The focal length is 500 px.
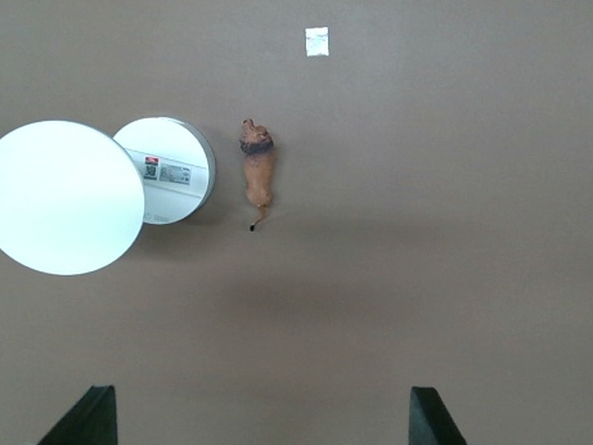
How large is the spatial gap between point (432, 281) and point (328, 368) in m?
0.17

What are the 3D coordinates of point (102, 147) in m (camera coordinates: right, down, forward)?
(-0.141, -0.055, 0.359)

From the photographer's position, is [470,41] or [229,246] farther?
[229,246]

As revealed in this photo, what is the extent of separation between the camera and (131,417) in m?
0.65

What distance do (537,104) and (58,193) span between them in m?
0.48

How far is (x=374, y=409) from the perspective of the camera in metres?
0.63

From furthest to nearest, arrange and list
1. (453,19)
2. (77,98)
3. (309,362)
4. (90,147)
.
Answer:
(309,362) → (77,98) → (453,19) → (90,147)

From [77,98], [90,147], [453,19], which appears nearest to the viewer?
[90,147]

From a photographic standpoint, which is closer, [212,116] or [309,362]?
[212,116]

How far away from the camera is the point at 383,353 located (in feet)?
2.00

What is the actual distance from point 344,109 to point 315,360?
0.997 ft

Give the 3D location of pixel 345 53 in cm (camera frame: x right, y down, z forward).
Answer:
(5.3, -18.5, 53.9)

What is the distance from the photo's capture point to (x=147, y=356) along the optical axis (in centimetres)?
62.8

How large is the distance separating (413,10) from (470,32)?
65 mm

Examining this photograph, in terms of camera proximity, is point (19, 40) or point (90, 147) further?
point (19, 40)

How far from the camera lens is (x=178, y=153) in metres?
0.54

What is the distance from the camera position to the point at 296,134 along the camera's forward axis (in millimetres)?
561

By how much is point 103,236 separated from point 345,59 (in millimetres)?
320

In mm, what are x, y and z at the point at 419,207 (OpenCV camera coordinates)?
(142, -17, 572)

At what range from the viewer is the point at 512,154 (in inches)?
21.78

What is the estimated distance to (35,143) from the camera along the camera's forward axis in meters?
0.35

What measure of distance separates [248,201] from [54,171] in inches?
9.92

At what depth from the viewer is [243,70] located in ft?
1.80
